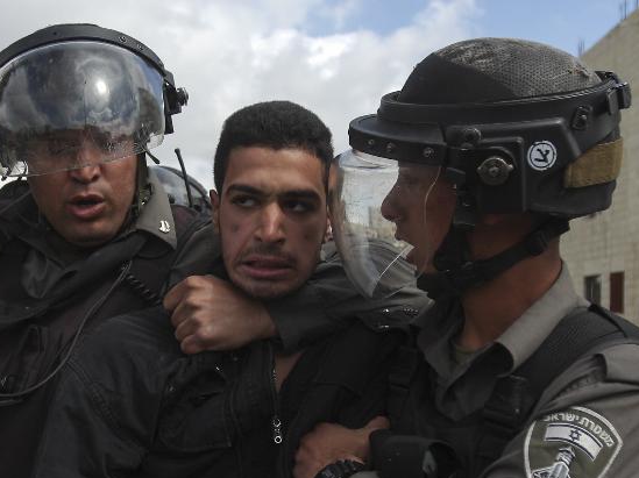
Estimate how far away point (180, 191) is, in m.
4.039
